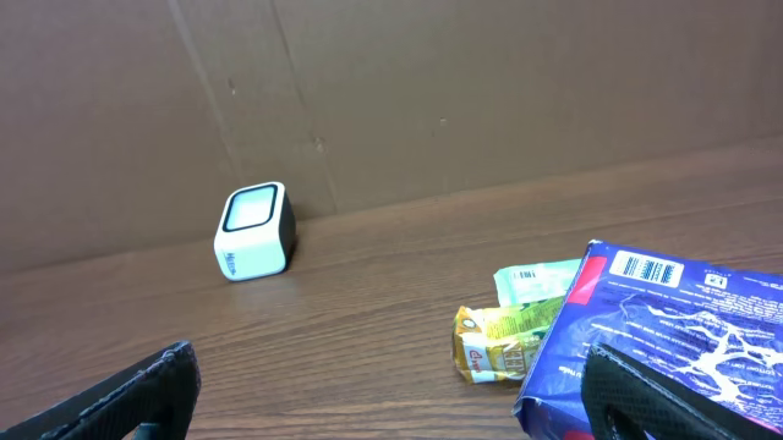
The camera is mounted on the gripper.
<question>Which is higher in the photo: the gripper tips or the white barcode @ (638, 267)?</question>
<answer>The white barcode @ (638, 267) is higher in the photo.</answer>
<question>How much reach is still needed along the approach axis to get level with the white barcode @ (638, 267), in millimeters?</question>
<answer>Looks like 118 millimeters.</answer>
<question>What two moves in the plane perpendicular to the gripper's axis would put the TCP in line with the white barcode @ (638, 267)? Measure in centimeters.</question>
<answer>It's 13.9 centimeters to the right and 4.5 centimeters down.</answer>
